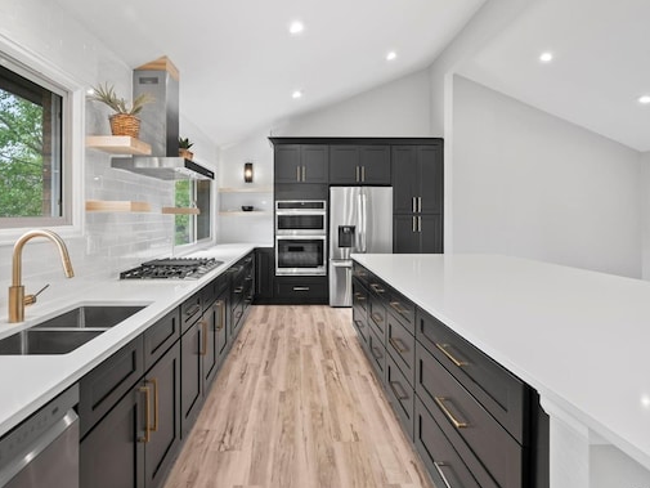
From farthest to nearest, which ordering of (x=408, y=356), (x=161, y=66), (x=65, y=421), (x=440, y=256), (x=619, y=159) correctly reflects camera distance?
(x=619, y=159), (x=440, y=256), (x=161, y=66), (x=408, y=356), (x=65, y=421)

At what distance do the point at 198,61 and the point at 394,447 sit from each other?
3076 millimetres

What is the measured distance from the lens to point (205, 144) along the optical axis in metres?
5.37

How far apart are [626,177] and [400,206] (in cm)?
351

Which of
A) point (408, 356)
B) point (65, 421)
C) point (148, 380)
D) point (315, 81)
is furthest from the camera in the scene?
point (315, 81)

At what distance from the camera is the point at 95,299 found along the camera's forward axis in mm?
1863

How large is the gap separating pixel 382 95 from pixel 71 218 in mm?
5310

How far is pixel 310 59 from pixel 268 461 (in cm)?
368

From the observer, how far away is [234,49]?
3152 millimetres

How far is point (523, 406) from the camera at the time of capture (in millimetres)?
1036

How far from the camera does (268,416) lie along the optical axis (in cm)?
246

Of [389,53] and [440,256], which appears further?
[389,53]

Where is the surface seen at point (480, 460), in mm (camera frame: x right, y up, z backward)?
(483, -676, -1287)

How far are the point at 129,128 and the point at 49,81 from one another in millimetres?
475

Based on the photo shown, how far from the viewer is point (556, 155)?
6038mm

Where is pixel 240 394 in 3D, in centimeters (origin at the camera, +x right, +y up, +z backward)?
(-60, -105, -275)

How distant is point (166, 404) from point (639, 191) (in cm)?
717

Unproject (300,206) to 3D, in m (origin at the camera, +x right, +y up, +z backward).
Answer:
(-0.36, 0.53, -5.54)

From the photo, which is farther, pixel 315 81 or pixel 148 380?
pixel 315 81

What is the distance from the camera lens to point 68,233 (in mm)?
2023

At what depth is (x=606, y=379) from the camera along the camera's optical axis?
0.91 m

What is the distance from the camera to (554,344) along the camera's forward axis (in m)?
1.16
